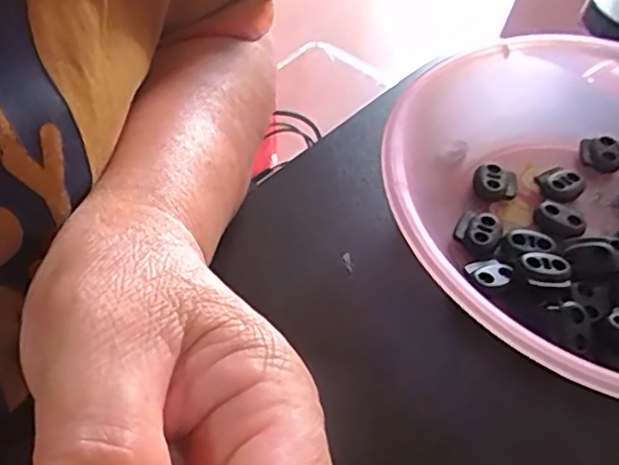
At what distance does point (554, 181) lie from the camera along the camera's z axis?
31.7cm

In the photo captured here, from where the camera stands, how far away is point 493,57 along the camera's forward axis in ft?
1.136

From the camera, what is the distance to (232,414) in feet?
0.399

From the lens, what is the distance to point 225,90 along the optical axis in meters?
0.277

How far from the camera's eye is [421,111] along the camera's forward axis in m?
0.314

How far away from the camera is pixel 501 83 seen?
35.4cm

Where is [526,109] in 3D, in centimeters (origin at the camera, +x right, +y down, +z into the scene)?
(10.6, -5.8, 35.2)

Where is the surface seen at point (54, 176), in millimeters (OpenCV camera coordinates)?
(-74, -15, 184)

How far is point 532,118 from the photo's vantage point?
350 mm

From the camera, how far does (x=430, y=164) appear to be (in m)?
0.312

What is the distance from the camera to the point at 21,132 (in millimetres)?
174
